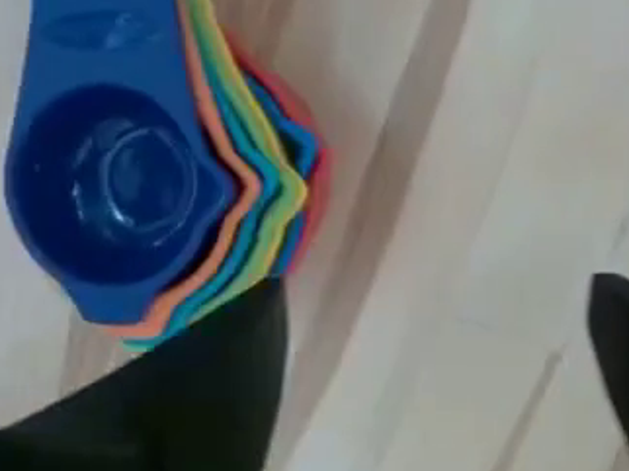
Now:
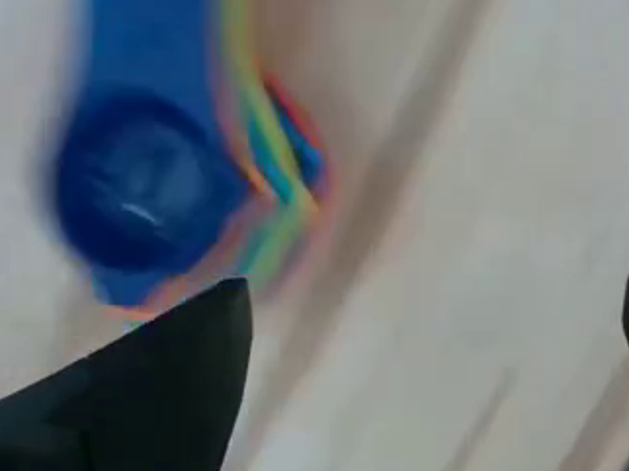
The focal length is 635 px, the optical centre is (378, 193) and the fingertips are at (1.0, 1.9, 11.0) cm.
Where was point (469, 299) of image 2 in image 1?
[498, 278]
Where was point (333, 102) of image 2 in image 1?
[329, 83]
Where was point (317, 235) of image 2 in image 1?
[316, 222]
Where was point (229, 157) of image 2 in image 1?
[209, 147]
